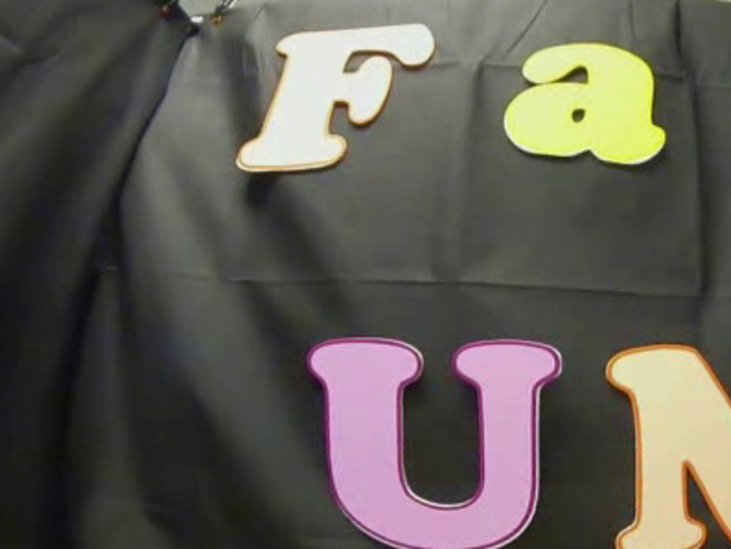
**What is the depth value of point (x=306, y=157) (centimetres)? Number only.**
85.3

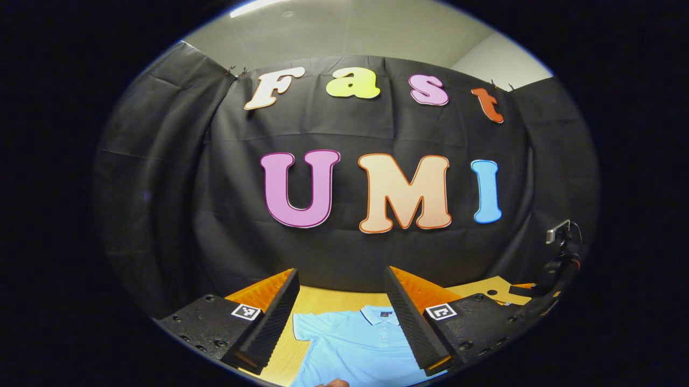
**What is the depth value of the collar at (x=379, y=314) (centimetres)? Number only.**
42.3

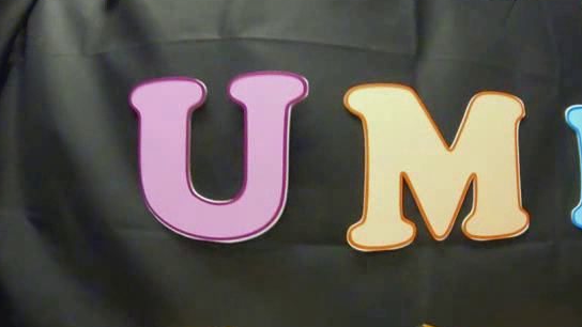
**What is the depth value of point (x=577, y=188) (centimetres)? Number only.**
45.7

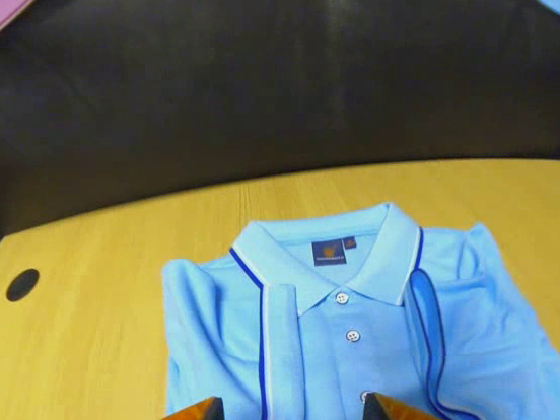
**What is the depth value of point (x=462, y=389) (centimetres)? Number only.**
13.8

